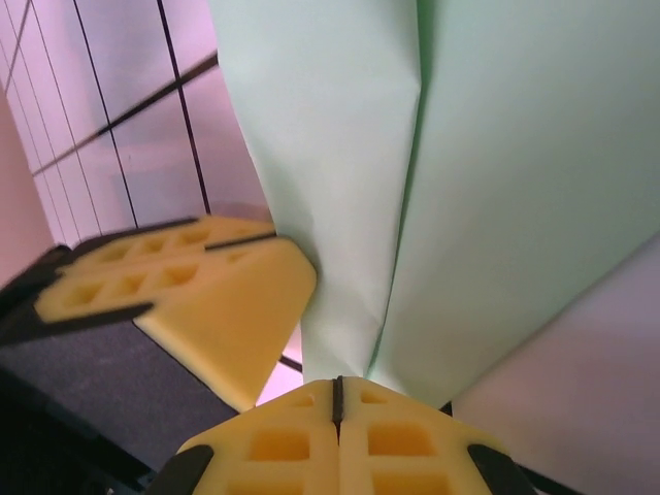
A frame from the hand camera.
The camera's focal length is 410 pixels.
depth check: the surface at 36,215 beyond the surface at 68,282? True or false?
True.
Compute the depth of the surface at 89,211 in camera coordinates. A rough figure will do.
Approximately 322 mm.
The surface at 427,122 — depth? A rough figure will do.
Approximately 75 mm.
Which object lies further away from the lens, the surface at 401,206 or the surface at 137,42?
The surface at 137,42.
